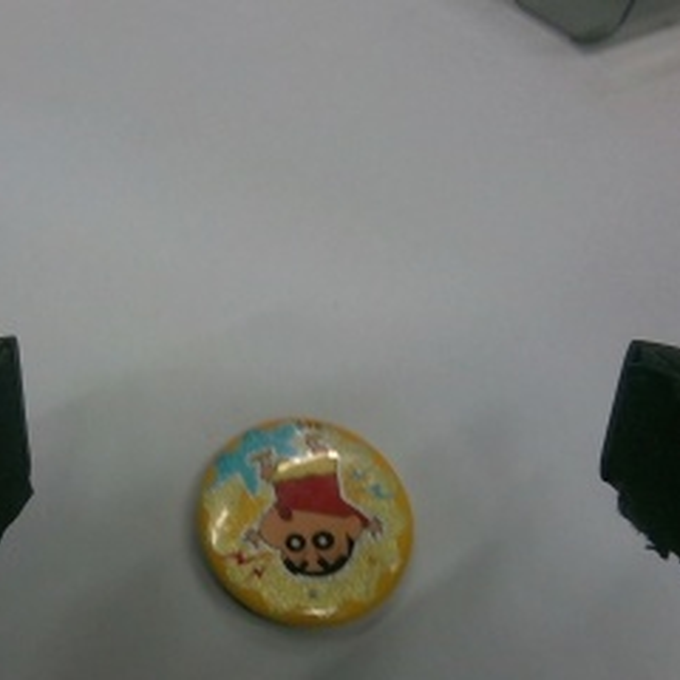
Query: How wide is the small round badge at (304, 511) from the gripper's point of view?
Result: About 45 millimetres.
